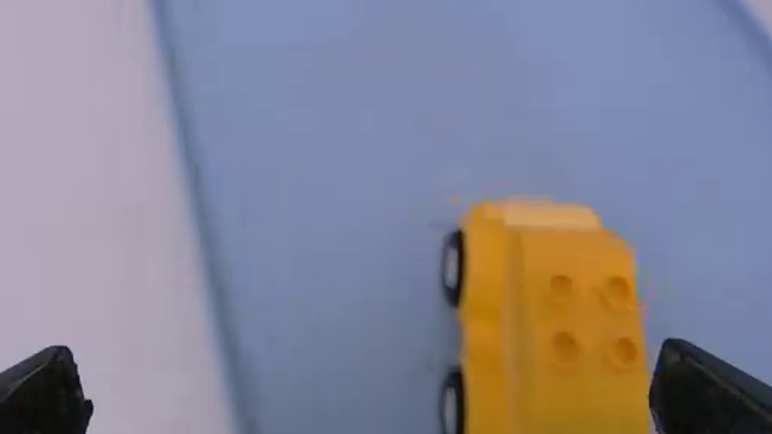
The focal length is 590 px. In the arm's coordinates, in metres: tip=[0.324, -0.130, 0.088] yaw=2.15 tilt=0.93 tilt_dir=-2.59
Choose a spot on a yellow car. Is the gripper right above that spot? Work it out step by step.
Yellow car: at (556, 350)
Where the gripper would land: (353, 424)
Error right in the picture: about 0.053 m
Error up in the picture: about 0.014 m
Picture right, in the arm's axes = (cos(yaw), sin(yaw)) = (cos(2.15), sin(2.15)) = (-0.547, 0.837)
Picture up, in the arm's axes = (-sin(yaw), cos(yaw)) = (-0.837, -0.547)
Move = error right * picture right + error up * picture up = 0.053 * (-0.547, 0.837) + 0.014 * (-0.837, -0.547) = (-0.041, 0.037) m
Target = tip + move = (0.324, -0.130) + (-0.041, 0.037) = (0.283, -0.093) m
Length of the move = sqrt((-0.041)^2 + 0.037^2) = 0.055 m
Lined up (within 0.02 m)? 0.055 >= 0.02, so no
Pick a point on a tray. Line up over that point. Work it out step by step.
Tray: at (317, 21)
Where the gripper would land: (353, 424)
Error right in the picture: about -0.018 m
Error up in the picture: about 0.178 m
Picture right, in the arm's axes = (cos(yaw), sin(yaw)) = (cos(2.15), sin(2.15)) = (-0.547, 0.837)
Picture up, in the arm's axes = (-sin(yaw), cos(yaw)) = (-0.837, -0.547)
Move = error right * picture right + error up * picture up = -0.018 * (-0.547, 0.837) + 0.178 * (-0.837, -0.547) = (-0.139, -0.112) m
Target = tip + move = (0.324, -0.130) + (-0.139, -0.112) = (0.185, -0.242) m
Length of the move = sqrt((-0.139)^2 + (-0.112)^2) = 0.179 m
Lined up before moving (within 0.02 m)? 0.179 >= 0.02, so no
